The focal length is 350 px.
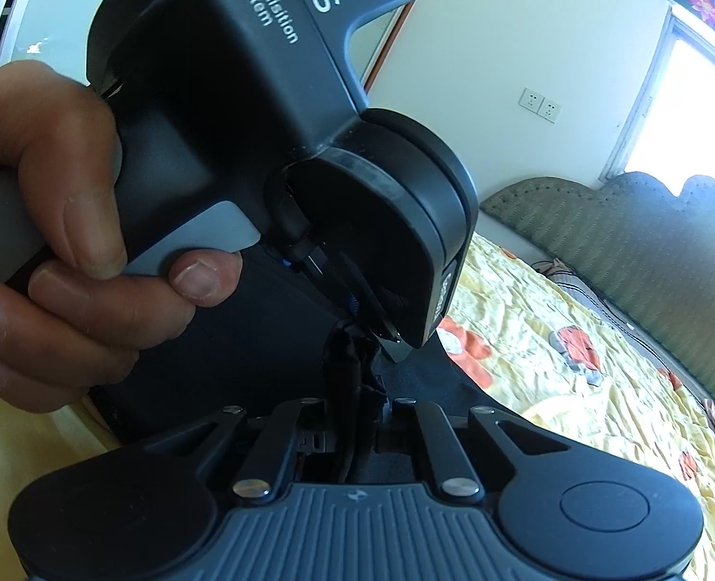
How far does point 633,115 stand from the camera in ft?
3.36

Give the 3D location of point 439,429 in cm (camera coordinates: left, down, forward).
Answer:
(-2.0, 3.3, 7.9)

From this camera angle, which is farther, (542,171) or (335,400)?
(542,171)

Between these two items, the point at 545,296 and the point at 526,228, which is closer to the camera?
the point at 545,296

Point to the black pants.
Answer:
(347, 363)

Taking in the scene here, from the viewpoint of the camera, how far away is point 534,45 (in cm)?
115.0

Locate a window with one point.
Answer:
(694, 101)

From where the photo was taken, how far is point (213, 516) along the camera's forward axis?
0.04 metres

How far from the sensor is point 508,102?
128.1 cm

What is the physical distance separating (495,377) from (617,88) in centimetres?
159.9

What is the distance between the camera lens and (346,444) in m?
0.10

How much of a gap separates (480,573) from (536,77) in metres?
1.69

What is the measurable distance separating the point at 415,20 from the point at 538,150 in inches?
35.11

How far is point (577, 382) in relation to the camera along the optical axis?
11.09 inches

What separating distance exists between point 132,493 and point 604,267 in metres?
1.55

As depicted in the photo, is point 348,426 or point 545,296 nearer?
point 348,426

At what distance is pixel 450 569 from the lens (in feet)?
0.11

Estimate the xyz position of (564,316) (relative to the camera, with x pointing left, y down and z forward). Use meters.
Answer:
(-0.305, 0.036, 0.458)

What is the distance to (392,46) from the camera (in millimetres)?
1454
